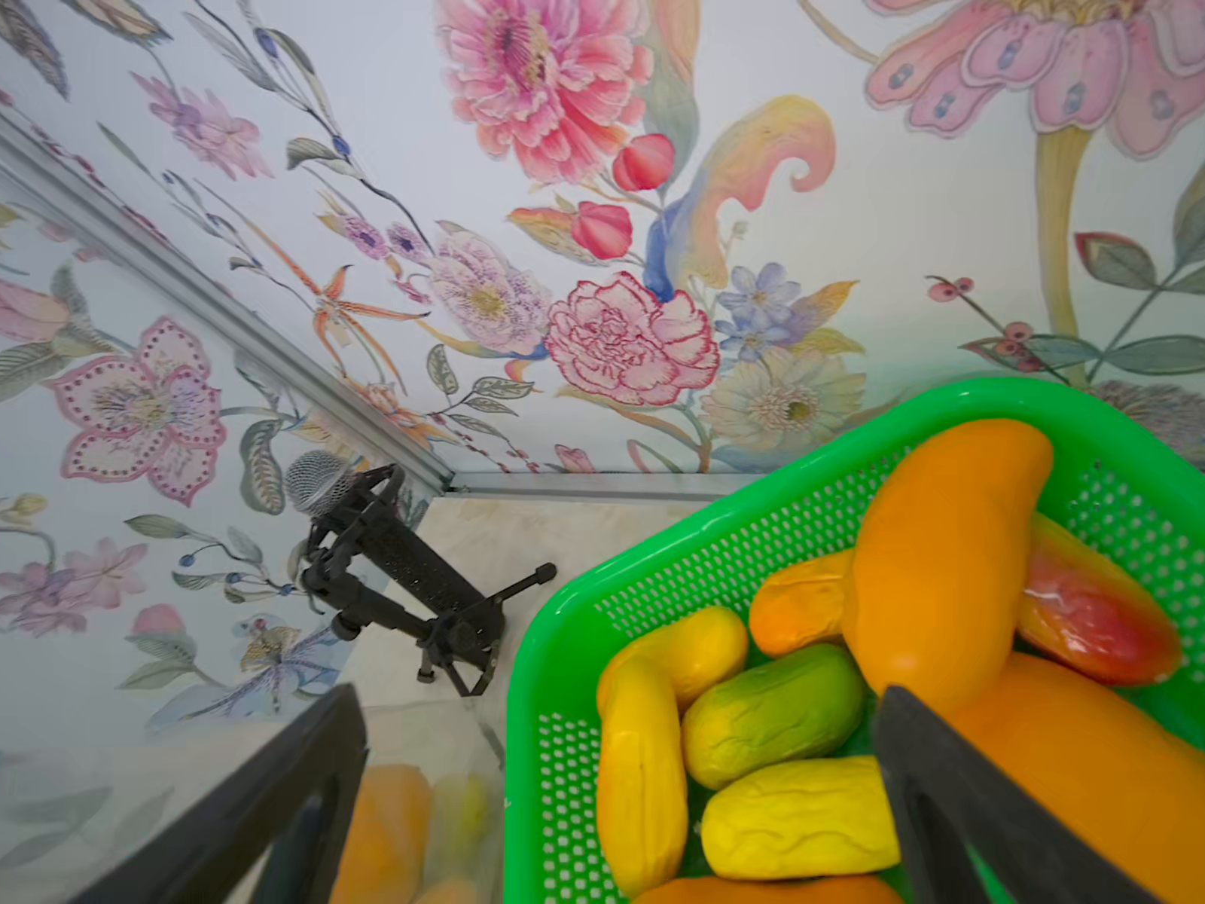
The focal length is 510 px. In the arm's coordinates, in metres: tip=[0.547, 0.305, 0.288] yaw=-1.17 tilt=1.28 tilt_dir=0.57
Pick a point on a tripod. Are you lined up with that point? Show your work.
Tripod: at (460, 632)
Spot straight below the gripper: (880, 871)
Error right in the picture ≈ -0.269 m
Error up in the picture ≈ 0.151 m
Picture right, in the arm's axes = (cos(yaw), sin(yaw)) = (cos(-1.17), sin(-1.17)) = (0.390, -0.921)
Picture up, in the arm's axes = (-sin(yaw), cos(yaw)) = (0.921, 0.390)
Move = error right × picture right + error up × picture up = -0.269 × (0.390, -0.921) + 0.151 × (0.921, 0.390) = (0.034, 0.307) m
Target = tip + move = (0.547, 0.305) + (0.034, 0.307) = (0.581, 0.612) m
Distance to move = √(0.034² + 0.307²) = 0.309 m
Lined up (within 0.02 m)? 0.309 ≥ 0.02, so no
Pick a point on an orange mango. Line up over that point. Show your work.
Orange mango: at (942, 548)
Spot straight below the gripper: (880, 871)
Error right in the picture ≈ 0.077 m
Error up in the picture ≈ 0.101 m
Picture right, in the arm's axes = (cos(yaw), sin(yaw)) = (cos(-1.17), sin(-1.17)) = (0.390, -0.921)
Picture up, in the arm's axes = (-sin(yaw), cos(yaw)) = (0.921, 0.390)
Move = error right × picture right + error up × picture up = 0.077 × (0.390, -0.921) + 0.101 × (0.921, 0.390) = (0.123, -0.032) m
Target = tip + move = (0.547, 0.305) + (0.123, -0.032) = (0.670, 0.273) m
Distance to move = √(0.123² + (-0.032)²) = 0.127 m
Lined up to begin with (within 0.02 m)? 0.127 ≥ 0.02, so no
